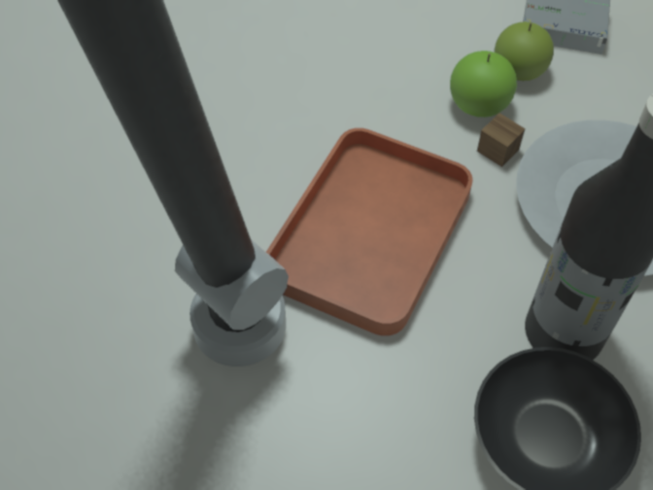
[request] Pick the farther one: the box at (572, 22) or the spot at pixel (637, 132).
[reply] the box at (572, 22)
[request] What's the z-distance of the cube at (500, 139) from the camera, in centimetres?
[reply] ~90 cm
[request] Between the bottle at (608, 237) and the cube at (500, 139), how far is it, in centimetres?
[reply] ~29 cm
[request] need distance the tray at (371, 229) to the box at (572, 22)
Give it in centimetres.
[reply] ~38 cm
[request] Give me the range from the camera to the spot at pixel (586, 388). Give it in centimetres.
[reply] ~76 cm
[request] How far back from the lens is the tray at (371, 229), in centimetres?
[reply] ~87 cm
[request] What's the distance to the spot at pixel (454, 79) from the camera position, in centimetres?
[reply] ~93 cm
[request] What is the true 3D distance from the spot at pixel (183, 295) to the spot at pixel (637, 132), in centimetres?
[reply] ~45 cm
